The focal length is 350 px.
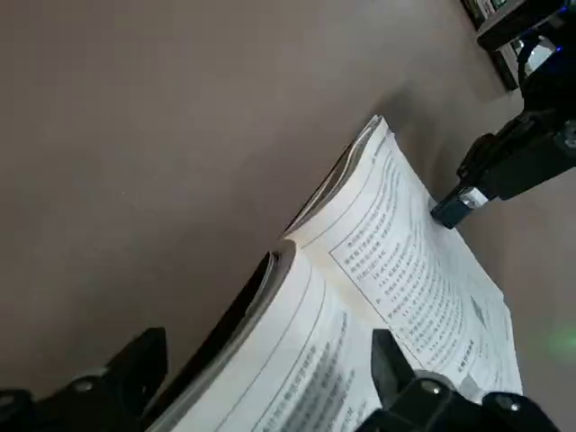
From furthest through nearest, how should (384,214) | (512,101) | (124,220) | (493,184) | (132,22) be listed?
(512,101) > (493,184) > (384,214) > (132,22) > (124,220)

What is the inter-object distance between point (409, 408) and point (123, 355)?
91mm

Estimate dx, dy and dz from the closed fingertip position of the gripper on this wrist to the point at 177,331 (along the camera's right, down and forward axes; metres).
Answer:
(-0.042, -0.001, -0.001)

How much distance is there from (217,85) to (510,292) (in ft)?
1.230

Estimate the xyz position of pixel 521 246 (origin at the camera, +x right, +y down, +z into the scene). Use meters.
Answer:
(0.296, 0.032, 0.441)

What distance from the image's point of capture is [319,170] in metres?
0.241

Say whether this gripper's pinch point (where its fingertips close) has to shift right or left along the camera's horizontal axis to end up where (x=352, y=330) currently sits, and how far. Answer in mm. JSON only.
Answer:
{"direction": "right", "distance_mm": 40}

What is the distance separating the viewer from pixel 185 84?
0.631 feet

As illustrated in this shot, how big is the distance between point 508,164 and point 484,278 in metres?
0.134

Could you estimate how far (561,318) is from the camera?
463 millimetres

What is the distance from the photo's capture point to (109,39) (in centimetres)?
17.1

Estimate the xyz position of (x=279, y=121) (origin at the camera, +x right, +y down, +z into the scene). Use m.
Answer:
(-0.007, -0.065, 0.230)

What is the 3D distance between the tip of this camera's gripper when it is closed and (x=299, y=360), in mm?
19

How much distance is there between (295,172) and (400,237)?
8.1 centimetres

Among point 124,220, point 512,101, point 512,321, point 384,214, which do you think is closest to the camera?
point 124,220

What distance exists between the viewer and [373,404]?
0.540 ft

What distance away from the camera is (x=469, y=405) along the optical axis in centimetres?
9.6

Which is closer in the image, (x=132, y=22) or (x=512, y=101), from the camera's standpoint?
(x=132, y=22)

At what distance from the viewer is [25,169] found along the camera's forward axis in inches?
5.34

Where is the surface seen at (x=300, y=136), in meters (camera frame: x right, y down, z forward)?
(0.007, -0.058, 0.238)

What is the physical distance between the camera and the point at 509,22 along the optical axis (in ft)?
0.905

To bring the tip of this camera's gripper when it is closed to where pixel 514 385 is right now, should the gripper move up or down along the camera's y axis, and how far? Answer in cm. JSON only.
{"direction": "down", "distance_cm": 8.3}

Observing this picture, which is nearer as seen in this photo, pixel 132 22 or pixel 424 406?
pixel 424 406

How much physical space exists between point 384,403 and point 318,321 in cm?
4.7

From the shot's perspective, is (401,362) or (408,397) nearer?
(408,397)

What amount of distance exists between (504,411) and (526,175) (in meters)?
0.225

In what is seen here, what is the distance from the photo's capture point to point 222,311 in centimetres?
17.0
